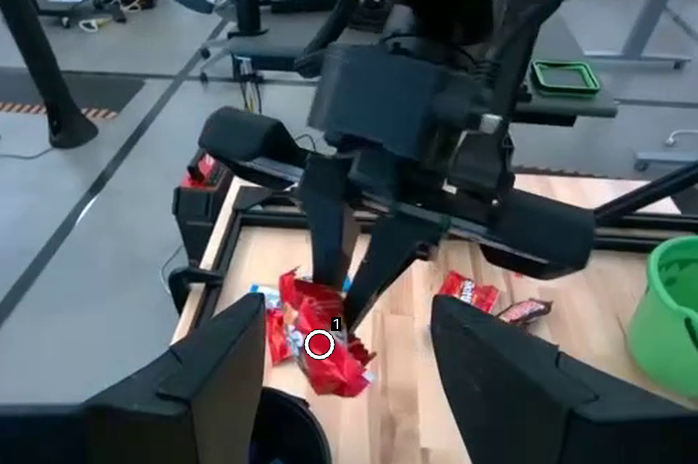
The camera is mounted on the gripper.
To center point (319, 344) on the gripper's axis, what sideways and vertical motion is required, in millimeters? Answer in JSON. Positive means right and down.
{"right_mm": -6, "down_mm": 57}
